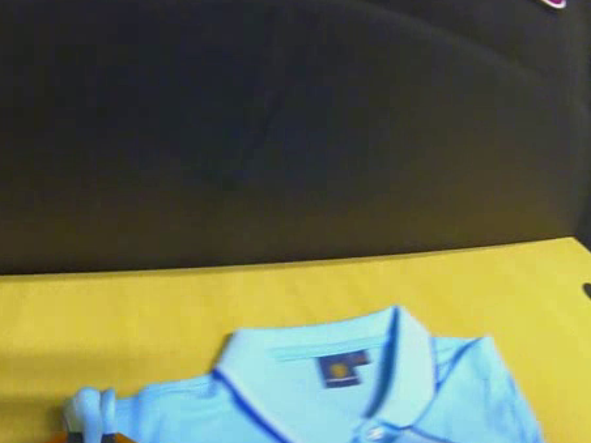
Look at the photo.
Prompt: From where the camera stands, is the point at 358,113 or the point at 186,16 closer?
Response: The point at 186,16

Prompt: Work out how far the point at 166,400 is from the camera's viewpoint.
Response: 0.227 meters

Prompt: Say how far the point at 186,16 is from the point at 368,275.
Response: 0.293 meters

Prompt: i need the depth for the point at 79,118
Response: 0.196 meters

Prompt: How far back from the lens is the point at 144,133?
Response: 0.219 meters

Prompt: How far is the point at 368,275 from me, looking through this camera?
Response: 0.393 meters

